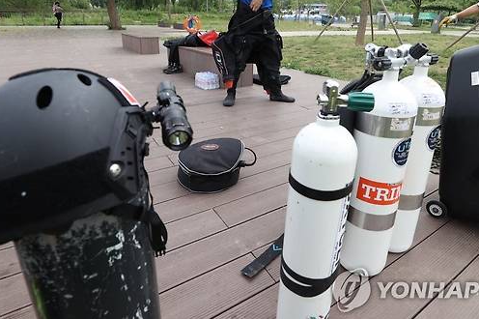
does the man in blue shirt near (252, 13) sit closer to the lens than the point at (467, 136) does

No.

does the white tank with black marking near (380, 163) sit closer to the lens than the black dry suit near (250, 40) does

Yes.

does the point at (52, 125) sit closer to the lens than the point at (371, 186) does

Yes.

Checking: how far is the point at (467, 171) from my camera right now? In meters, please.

1.54m.

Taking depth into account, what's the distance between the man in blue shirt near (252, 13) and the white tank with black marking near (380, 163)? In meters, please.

2.17m.

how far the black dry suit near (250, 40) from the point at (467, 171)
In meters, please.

2.06m.

